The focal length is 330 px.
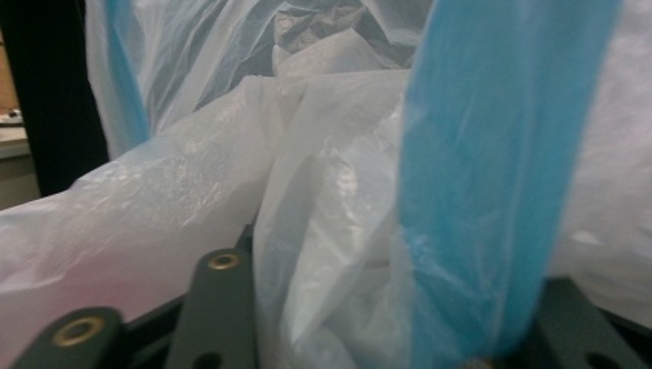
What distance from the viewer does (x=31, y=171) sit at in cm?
137.6

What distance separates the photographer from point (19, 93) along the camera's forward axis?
116.4 centimetres

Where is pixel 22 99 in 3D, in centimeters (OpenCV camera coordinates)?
(-107.9, -30.4, 117.7)

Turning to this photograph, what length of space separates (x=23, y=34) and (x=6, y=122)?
63.5cm

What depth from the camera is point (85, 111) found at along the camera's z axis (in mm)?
1318

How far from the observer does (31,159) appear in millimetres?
1371

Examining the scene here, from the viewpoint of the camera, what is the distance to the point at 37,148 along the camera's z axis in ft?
4.112

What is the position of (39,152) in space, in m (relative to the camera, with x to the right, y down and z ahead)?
(-1.093, -0.121, 1.260)

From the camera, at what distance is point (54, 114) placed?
1253mm

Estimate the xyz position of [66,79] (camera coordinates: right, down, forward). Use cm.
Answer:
(-97.4, -39.7, 124.3)

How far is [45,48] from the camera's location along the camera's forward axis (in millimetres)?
1174

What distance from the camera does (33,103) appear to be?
3.940ft

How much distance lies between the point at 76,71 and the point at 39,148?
324 mm

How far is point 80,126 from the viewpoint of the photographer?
1.325m
